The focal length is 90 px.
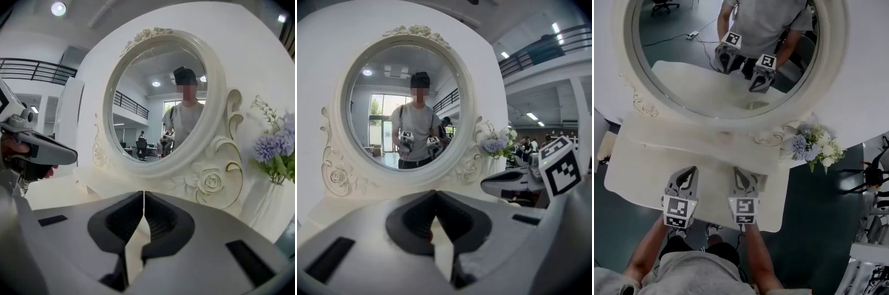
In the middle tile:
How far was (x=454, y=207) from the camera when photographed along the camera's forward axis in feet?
0.224

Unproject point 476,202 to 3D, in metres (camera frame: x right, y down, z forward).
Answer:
(0.031, 0.053, 0.075)

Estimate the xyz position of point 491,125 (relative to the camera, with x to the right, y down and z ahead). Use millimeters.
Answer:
(255, -115, 433)

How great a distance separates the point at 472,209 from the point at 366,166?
0.941 feet

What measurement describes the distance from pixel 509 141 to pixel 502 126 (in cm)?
16.3

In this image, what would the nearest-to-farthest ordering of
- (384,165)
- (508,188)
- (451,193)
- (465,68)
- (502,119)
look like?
1. (451,193)
2. (508,188)
3. (384,165)
4. (465,68)
5. (502,119)

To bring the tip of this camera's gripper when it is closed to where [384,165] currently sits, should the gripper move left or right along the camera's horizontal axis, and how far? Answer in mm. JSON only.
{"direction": "left", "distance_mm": 199}

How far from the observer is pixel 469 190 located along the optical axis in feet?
1.152

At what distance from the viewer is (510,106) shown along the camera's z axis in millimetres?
2957

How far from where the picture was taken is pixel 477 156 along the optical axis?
1.286 ft

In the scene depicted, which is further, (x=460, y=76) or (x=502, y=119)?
(x=502, y=119)

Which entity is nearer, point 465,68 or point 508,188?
point 508,188

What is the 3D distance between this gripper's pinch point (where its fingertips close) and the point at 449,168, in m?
0.212

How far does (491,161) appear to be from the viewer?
1.410 ft

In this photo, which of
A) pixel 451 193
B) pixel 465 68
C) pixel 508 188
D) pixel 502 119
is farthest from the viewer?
pixel 502 119

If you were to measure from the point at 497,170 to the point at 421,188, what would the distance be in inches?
14.72

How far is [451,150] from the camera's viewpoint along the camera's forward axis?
0.333 m

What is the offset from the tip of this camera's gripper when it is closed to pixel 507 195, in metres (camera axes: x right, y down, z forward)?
(0.118, 0.035, 0.021)

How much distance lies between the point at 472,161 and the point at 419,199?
32.6 centimetres

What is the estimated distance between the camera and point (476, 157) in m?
0.390

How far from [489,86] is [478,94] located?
165 millimetres

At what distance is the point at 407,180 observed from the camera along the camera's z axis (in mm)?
259

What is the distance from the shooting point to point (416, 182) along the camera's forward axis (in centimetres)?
27.1

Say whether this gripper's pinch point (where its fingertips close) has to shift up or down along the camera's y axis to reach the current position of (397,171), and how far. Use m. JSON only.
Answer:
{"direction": "down", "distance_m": 0.029}

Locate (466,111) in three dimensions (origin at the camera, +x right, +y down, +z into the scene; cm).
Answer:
(9.5, -15.1, 34.8)

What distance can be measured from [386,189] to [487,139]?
47.8cm

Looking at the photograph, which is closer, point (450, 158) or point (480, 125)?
point (450, 158)
